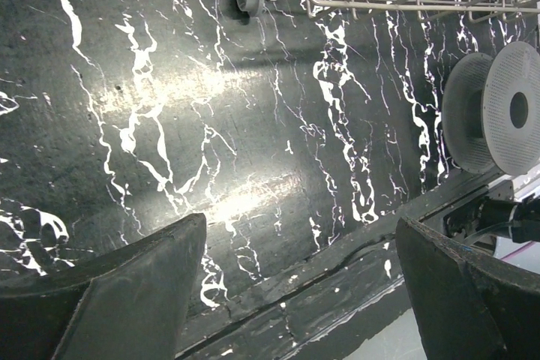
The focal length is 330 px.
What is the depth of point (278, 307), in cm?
37.7
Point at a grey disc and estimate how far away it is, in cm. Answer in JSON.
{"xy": [517, 93], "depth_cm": 48.8}
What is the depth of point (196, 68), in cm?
30.7
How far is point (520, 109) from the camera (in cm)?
49.8
